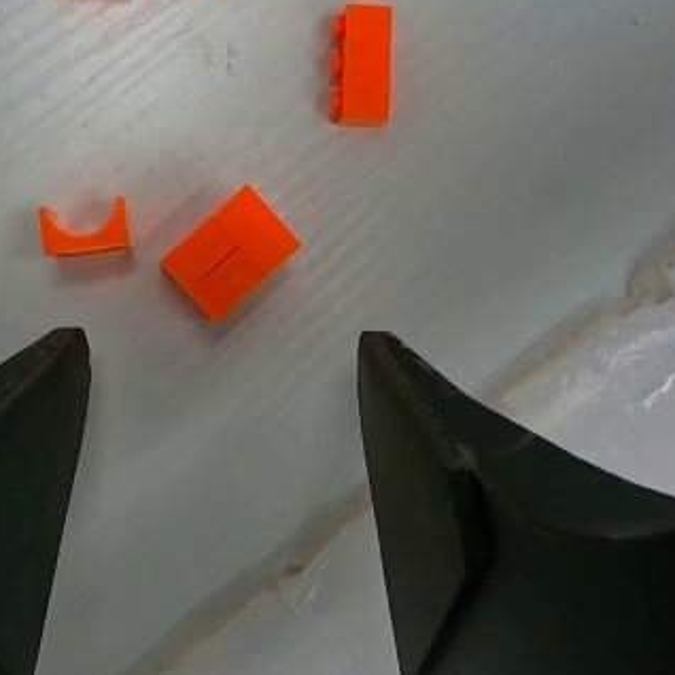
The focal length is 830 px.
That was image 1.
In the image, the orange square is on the left.
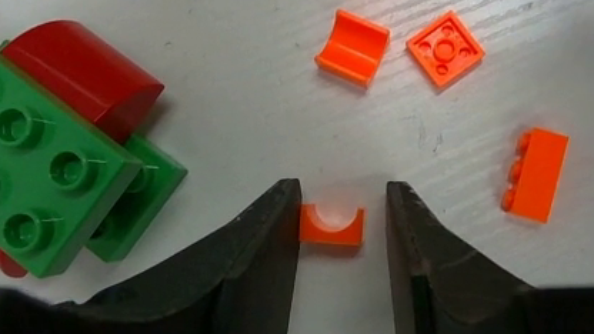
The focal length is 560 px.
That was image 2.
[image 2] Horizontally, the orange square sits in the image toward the right.
